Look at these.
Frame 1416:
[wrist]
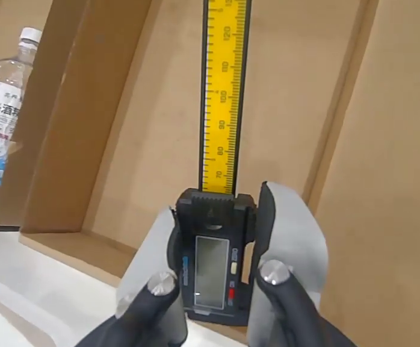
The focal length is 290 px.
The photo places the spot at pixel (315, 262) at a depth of nine centimetres.
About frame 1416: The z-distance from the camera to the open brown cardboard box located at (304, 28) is twenty-six centimetres.
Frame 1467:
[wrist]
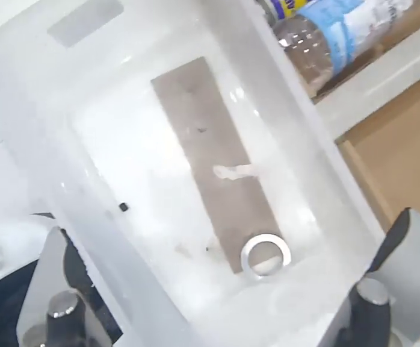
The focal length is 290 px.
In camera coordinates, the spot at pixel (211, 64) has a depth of thirty centimetres.
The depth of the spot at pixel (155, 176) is thirty centimetres.
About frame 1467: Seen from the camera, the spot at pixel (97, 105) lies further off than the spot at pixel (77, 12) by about seven centimetres.
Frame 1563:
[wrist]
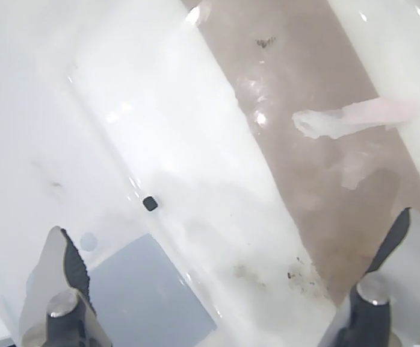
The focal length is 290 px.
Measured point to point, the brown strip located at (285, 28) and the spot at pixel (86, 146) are fourteen centimetres apart.
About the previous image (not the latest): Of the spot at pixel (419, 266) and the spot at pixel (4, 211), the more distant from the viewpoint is the spot at pixel (4, 211).
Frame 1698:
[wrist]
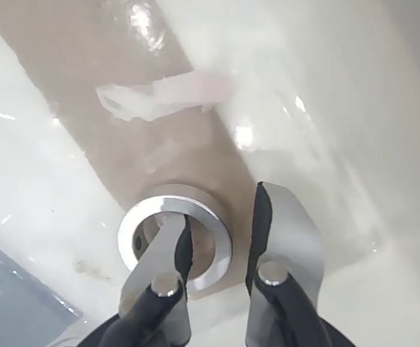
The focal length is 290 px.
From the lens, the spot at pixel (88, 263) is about fifteen centimetres away.
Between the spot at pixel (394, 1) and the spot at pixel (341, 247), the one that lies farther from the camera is the spot at pixel (341, 247).
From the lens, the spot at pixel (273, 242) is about nine centimetres away.
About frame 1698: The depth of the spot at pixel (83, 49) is eleven centimetres.
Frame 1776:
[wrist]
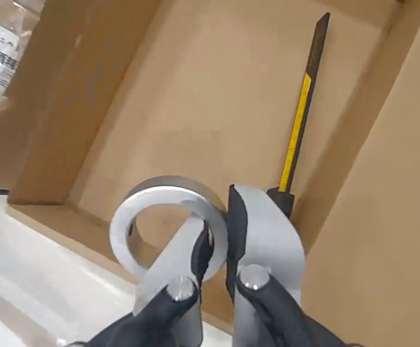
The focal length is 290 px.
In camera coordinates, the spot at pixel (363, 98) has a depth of twenty-three centimetres.
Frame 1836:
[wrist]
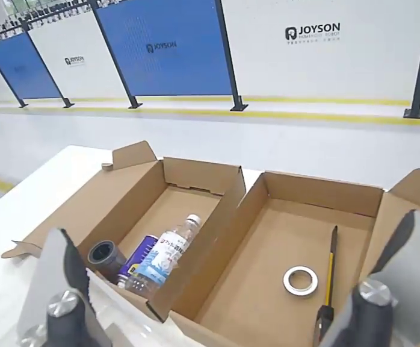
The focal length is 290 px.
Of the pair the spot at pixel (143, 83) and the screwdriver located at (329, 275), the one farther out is the spot at pixel (143, 83).
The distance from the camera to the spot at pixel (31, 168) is three hundred six centimetres.
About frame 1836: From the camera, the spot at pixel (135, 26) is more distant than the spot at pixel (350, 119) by eighty-three centimetres.
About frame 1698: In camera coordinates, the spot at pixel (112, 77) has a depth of eleven centimetres.
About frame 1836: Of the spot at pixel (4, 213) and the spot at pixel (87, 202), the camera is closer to the spot at pixel (87, 202).
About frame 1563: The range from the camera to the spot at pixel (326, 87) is fourteen centimetres.
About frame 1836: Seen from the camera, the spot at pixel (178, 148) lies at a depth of two hundred fifty-seven centimetres.
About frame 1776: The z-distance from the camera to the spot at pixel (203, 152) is twenty-seven centimetres.
